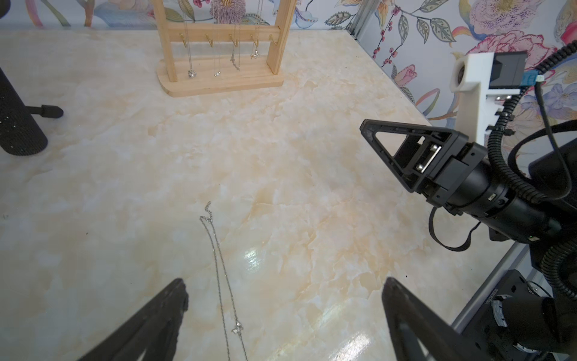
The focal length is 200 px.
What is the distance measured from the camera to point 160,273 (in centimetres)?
23.9

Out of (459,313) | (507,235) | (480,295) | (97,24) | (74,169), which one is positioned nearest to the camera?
(507,235)

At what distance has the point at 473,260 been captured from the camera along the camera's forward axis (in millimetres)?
370

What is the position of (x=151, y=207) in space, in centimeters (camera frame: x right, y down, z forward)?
(-17.9, 3.9, 27.0)

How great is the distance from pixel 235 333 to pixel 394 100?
603mm

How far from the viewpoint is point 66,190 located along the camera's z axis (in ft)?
0.83

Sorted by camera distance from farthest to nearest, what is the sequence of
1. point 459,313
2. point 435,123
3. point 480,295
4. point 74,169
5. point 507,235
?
point 435,123 > point 480,295 > point 459,313 > point 74,169 > point 507,235

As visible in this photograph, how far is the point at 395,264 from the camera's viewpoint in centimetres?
32.5

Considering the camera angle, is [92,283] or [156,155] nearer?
[92,283]

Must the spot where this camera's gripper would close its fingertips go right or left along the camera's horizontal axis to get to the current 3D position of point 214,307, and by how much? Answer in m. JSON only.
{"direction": "left", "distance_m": 0.084}

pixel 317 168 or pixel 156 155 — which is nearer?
pixel 156 155

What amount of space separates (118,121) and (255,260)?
28.9 cm

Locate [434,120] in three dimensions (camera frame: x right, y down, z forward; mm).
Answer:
(453, -158, 617)

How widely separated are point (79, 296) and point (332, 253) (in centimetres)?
30.1

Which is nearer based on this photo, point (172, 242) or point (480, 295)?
point (172, 242)

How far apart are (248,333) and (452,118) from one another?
70.1cm

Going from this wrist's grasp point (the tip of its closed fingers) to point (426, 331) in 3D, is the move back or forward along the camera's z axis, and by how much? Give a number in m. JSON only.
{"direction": "back", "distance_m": 0.027}

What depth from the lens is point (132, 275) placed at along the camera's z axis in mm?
231

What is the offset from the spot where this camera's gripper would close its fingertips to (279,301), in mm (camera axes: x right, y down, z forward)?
(-9, 100, 163)

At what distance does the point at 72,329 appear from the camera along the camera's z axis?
7.84 inches

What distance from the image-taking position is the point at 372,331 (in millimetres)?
270

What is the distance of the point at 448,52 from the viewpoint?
0.55 metres

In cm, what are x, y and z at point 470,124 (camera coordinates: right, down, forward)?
(19.1, -4.9, 20.9)

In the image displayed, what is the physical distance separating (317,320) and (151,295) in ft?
0.66

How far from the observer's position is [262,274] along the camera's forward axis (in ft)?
0.88

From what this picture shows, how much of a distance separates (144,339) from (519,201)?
0.995 feet

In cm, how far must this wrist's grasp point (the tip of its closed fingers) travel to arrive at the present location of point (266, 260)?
19.2
